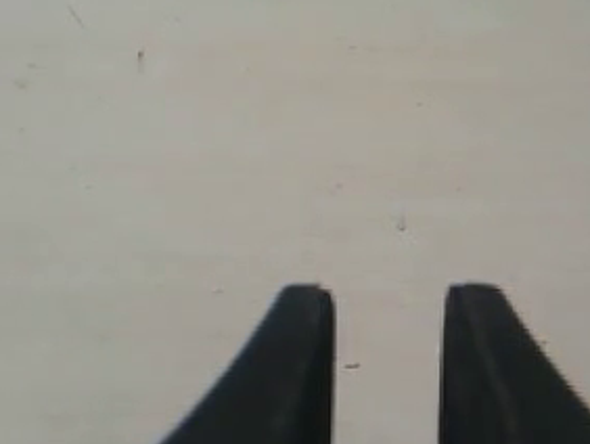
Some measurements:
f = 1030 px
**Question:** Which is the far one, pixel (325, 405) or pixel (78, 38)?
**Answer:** Pixel (78, 38).

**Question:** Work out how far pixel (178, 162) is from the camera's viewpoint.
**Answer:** ~46.4 cm.

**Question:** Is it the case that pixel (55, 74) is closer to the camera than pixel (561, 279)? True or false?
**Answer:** False.

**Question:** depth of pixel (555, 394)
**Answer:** ~9.3 cm.

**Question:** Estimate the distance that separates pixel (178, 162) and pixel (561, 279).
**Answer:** ~17.5 cm.

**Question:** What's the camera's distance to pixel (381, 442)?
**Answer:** ~34.4 cm.

